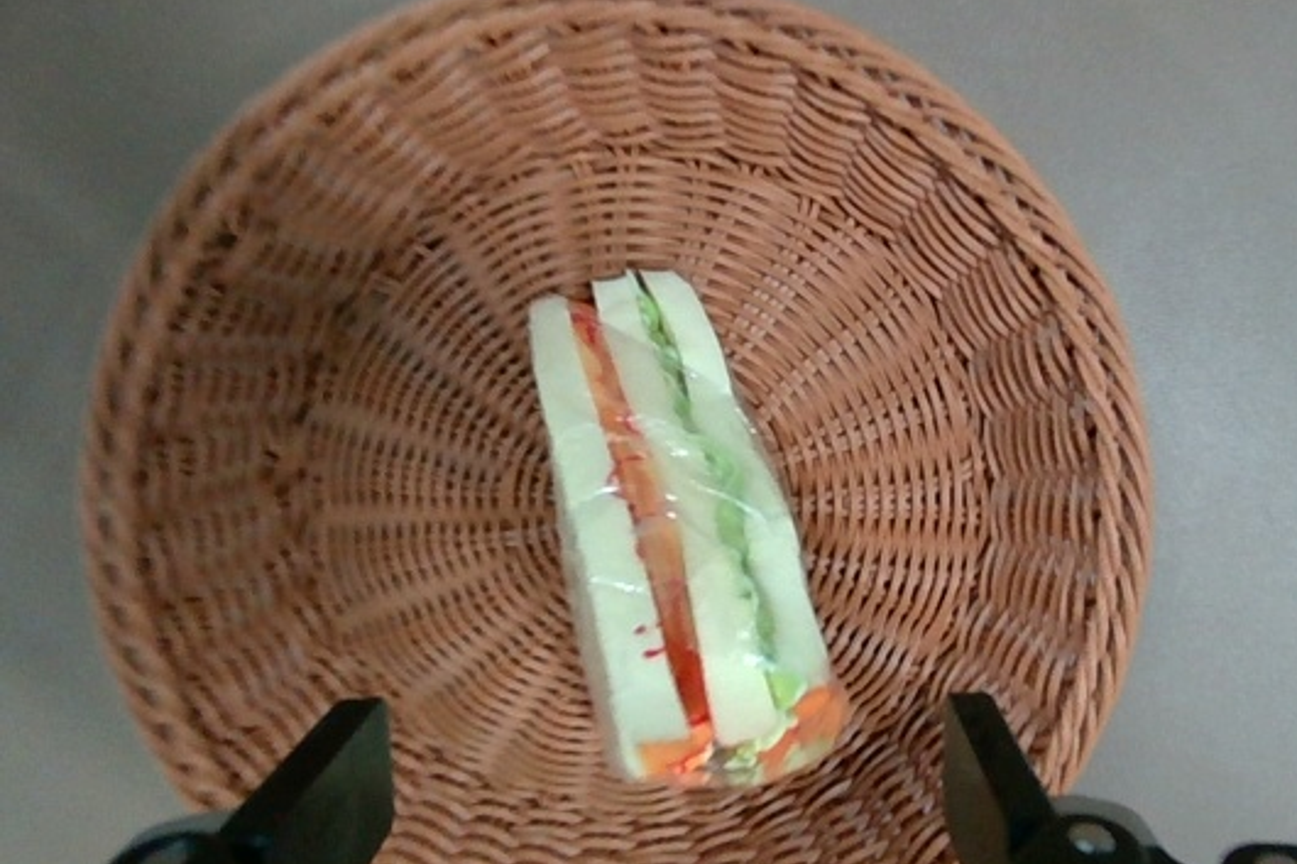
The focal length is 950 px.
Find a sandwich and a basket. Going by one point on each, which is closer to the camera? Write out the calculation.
Sandwich: pixel (679, 542), depth ≈ 21.1 cm
Basket: pixel (1080, 363), depth ≈ 25.2 cm
Depths: 21.1 < 25.2
Closer to the camera: sandwich
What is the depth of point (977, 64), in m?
0.30
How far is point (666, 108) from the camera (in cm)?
27.3
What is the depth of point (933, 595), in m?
0.30
